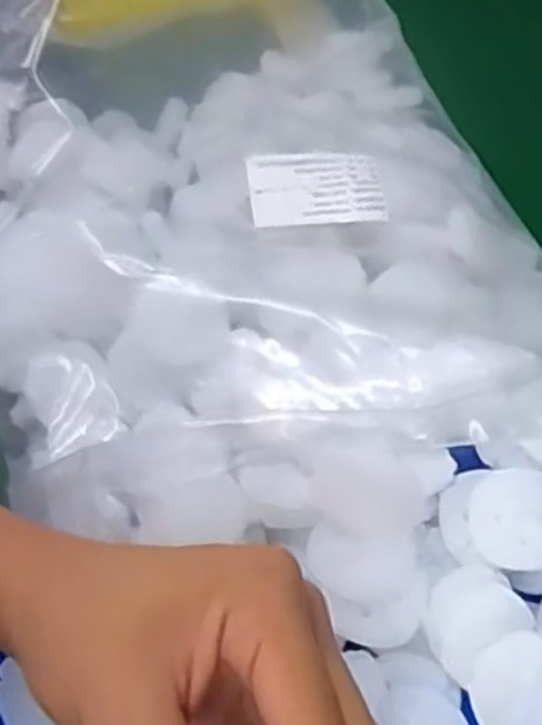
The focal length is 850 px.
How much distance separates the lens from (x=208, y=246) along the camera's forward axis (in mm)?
367

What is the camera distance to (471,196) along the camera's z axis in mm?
419

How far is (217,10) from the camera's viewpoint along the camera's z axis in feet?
1.605

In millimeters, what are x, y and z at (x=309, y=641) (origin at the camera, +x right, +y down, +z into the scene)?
(10, 73, 218)

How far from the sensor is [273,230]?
37.1 cm

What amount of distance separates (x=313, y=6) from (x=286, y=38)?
2.4cm

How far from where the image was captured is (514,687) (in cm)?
27.4

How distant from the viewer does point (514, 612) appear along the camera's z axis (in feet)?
0.917

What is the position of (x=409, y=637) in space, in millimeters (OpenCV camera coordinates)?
(46, 92, 278)

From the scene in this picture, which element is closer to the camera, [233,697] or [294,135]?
[233,697]

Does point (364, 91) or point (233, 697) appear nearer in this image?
point (233, 697)

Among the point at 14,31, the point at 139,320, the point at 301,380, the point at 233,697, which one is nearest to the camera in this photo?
the point at 233,697

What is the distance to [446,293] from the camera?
13.85 inches

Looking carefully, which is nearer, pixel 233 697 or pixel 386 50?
pixel 233 697

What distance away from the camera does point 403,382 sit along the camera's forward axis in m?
0.300

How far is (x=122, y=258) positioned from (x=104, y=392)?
5.6cm

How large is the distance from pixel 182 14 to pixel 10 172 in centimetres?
14.3

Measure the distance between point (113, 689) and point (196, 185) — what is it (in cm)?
26.1

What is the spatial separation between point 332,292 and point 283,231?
4.9 cm

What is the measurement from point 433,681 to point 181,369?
5.76 inches

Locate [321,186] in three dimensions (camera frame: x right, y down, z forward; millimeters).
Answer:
(23, -78, 387)

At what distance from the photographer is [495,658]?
0.901 feet

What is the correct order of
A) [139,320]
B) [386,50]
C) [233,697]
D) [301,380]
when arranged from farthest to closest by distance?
1. [386,50]
2. [139,320]
3. [301,380]
4. [233,697]
